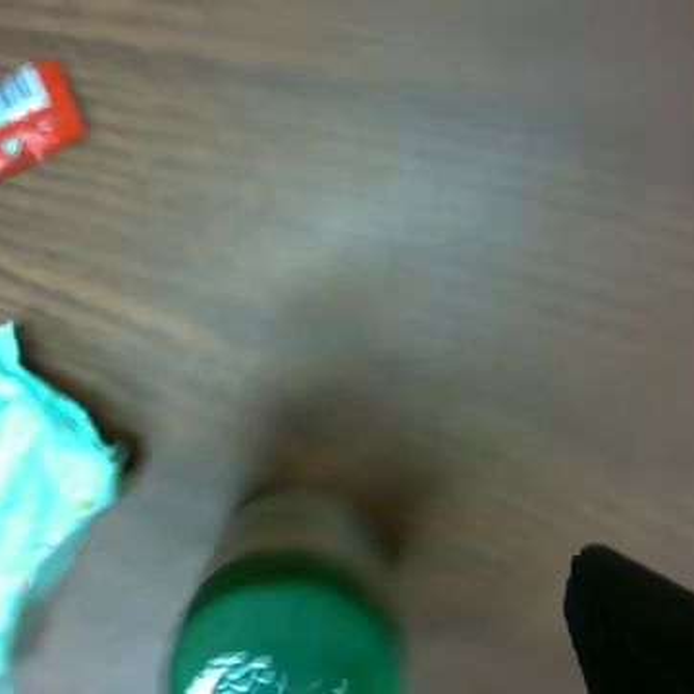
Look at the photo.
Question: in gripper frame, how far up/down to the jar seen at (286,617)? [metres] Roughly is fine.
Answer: 0.06 m down

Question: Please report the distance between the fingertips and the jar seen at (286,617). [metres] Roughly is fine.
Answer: 0.07 m

